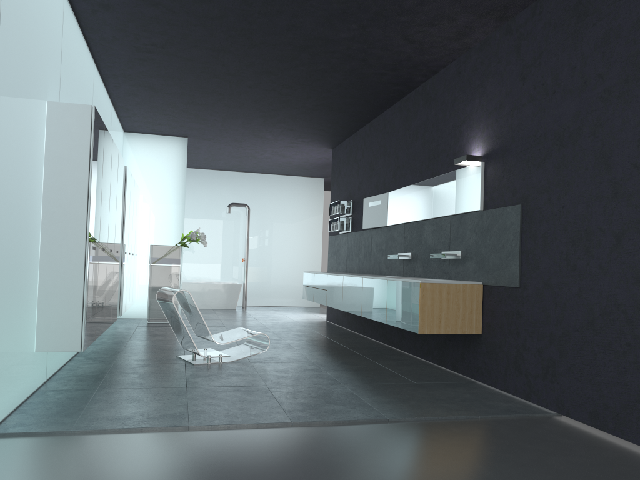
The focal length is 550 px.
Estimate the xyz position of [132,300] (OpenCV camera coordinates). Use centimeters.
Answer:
(-339, 87, 1001)

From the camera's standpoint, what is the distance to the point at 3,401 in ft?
13.1

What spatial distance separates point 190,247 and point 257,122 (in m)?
6.03

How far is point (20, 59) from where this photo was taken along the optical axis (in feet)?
13.4

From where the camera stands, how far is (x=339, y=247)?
1138 cm

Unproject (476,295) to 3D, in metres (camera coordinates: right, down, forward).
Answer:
(1.68, 0.46, 5.94)

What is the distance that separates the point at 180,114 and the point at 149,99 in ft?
3.04

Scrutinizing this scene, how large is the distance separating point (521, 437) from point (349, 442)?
1.31 meters

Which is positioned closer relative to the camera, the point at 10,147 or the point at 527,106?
the point at 10,147

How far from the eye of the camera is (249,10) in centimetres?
567

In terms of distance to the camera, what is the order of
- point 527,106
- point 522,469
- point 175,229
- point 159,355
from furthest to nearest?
point 175,229
point 159,355
point 527,106
point 522,469

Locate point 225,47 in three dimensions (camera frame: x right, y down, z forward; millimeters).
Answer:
(-1142, -2463, 6681)

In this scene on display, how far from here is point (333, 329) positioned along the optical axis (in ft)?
34.9

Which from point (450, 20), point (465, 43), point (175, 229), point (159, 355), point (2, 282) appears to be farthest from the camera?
point (175, 229)

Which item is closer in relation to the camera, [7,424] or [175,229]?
[7,424]

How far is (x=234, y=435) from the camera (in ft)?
12.8

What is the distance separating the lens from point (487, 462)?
11.6 ft

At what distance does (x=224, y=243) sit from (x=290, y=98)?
24.6 ft

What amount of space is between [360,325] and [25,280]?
634cm

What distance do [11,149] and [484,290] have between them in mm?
4588

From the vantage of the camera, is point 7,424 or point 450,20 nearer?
point 7,424

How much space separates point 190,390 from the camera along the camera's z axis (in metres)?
5.15

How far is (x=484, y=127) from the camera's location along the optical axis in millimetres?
6086
